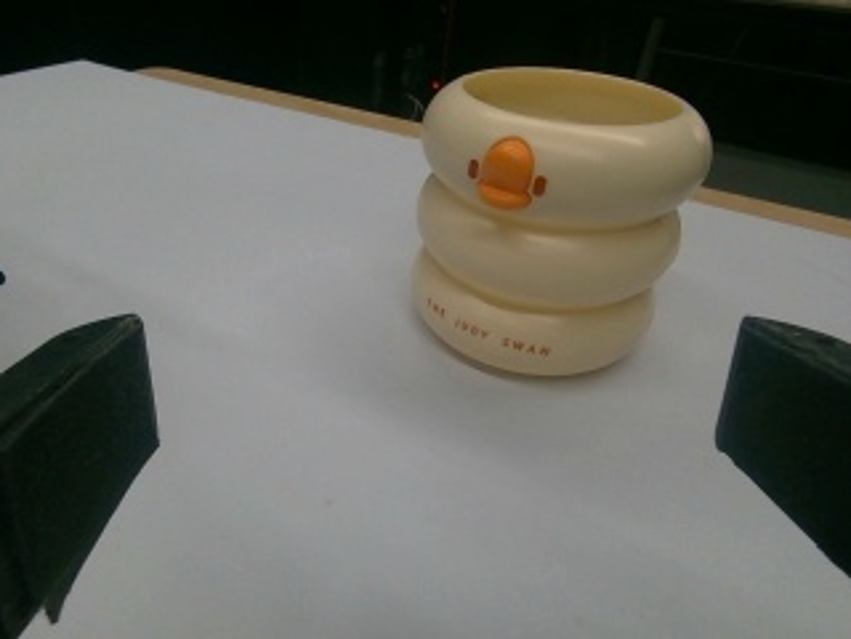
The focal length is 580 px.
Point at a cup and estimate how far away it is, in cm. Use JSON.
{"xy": [559, 222], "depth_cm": 18.7}
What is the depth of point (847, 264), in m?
0.328
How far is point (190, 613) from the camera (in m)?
0.151
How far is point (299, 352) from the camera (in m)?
0.240
